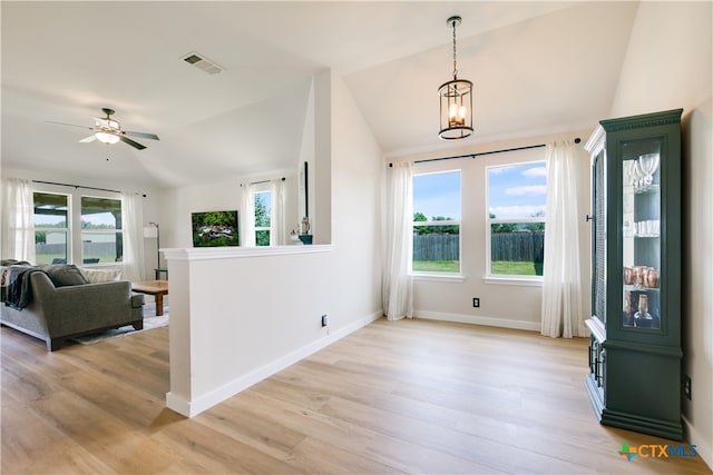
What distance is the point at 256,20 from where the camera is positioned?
2828 mm

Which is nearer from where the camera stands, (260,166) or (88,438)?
(88,438)

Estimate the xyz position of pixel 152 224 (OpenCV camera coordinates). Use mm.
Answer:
(-4986, -326, 7836)

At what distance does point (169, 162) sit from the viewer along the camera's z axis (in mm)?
6727

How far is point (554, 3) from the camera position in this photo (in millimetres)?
2723

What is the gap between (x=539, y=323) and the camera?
3.96 metres

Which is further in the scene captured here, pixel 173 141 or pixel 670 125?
pixel 173 141

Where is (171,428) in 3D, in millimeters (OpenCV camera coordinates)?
(-1132, 1170, 1961)

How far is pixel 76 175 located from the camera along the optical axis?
21.9ft

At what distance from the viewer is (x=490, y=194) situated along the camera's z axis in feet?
14.1

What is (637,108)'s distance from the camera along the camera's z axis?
269cm

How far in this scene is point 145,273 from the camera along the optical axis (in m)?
7.64

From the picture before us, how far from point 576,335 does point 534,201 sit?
166 cm

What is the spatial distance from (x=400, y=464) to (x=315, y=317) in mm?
1841

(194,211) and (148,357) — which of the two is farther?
(194,211)

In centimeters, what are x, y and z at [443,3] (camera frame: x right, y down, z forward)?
(73, -194, 267)

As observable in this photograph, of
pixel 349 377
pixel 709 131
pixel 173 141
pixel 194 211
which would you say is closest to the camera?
pixel 709 131

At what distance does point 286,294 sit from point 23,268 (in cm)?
321

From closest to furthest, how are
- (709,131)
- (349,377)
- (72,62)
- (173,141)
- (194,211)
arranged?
1. (709,131)
2. (349,377)
3. (72,62)
4. (173,141)
5. (194,211)

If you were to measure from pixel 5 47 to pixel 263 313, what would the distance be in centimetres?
357

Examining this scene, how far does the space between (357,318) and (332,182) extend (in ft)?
5.75

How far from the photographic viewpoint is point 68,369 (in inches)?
113

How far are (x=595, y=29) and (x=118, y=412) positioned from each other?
4.86m
